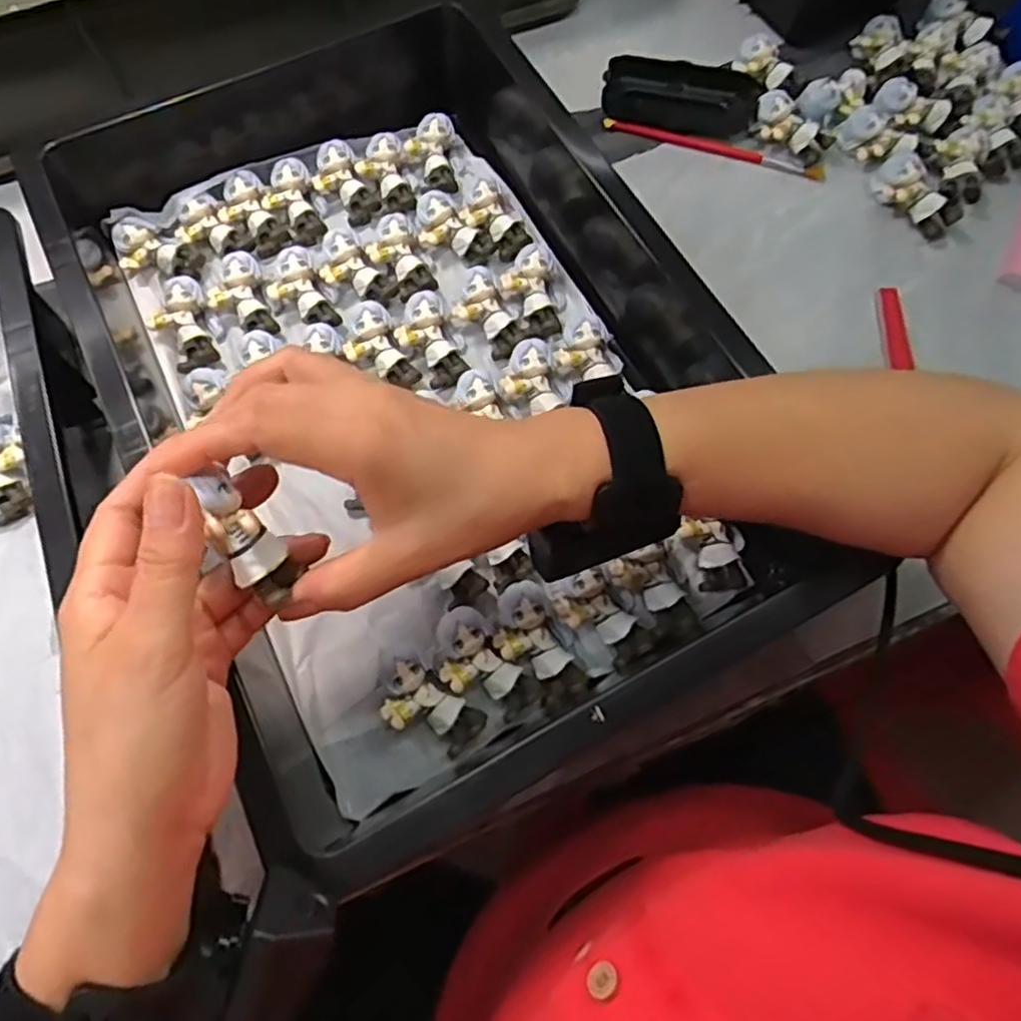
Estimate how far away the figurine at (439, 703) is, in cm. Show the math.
Endpoints: (381, 674), (478, 738)
True size ≈ 5.9 cm
Size in the image = √((478 - 381)² + (738 - 674)²) = 116 px
Focal length ≈ 690 px
Depth = focal length · true size / size in the image = 690 · 5.9 / 116 = 35.1 cm
